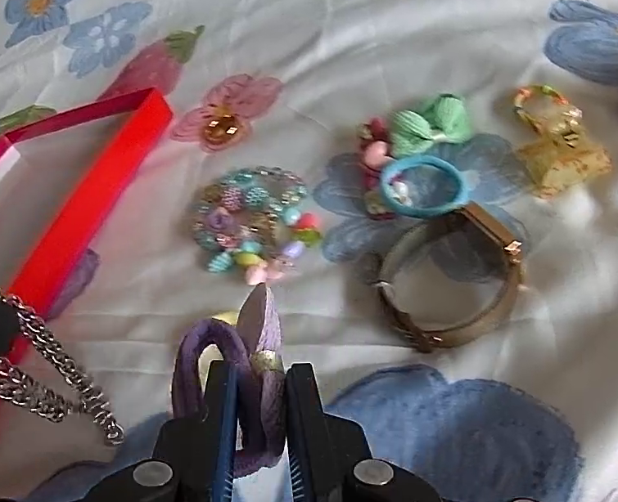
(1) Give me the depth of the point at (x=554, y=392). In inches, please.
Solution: Roughly 5.9 in.
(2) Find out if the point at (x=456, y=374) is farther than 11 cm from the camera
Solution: Yes.
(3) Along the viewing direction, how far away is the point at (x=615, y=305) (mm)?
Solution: Roughly 169 mm.
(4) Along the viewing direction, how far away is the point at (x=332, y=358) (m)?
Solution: Roughly 0.188 m.
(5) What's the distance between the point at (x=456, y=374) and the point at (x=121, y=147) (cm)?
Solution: Roughly 23.9 cm.
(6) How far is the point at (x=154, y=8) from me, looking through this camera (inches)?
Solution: Roughly 18.6 in.
